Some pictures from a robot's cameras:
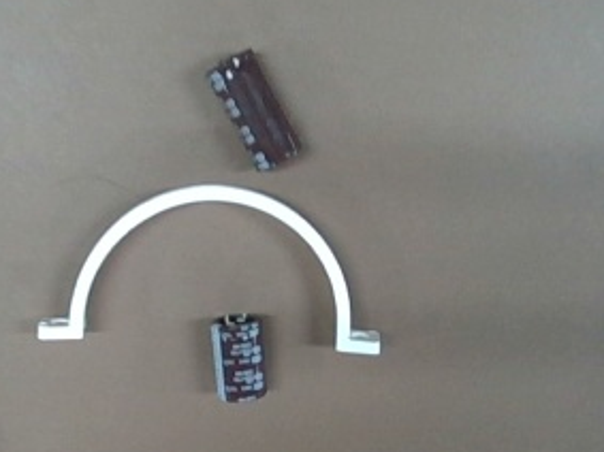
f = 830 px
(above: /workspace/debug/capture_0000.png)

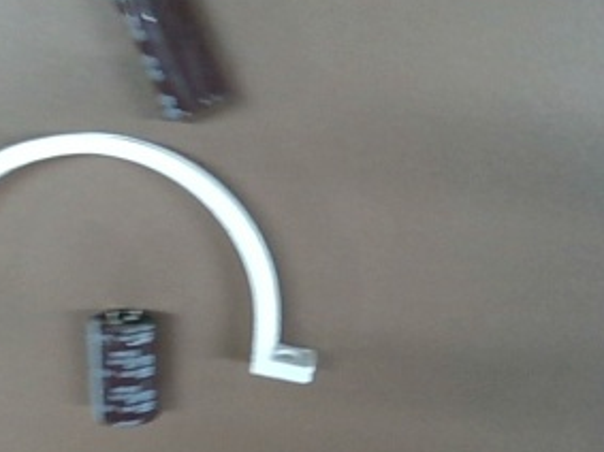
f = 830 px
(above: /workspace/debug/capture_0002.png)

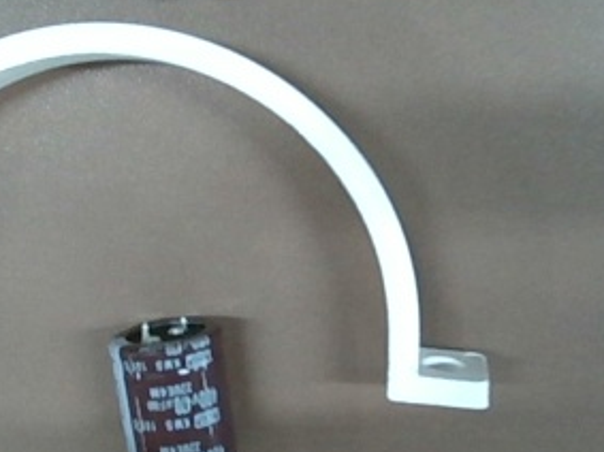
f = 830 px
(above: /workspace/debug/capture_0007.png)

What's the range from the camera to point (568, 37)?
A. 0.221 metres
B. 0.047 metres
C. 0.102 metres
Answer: A
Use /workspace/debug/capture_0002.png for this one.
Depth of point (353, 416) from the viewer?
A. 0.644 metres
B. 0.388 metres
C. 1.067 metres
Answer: B
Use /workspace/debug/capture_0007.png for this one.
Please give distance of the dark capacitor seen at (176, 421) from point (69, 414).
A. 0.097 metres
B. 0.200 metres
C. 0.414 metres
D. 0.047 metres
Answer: D
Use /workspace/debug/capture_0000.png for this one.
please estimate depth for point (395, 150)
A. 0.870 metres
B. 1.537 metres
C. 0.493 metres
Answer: C
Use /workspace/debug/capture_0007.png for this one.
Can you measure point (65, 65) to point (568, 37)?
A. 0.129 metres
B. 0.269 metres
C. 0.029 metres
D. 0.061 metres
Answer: A
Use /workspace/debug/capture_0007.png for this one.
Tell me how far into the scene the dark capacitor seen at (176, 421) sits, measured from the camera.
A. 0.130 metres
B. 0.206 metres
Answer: B
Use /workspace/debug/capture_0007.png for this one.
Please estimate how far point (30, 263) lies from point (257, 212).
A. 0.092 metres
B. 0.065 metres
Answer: B
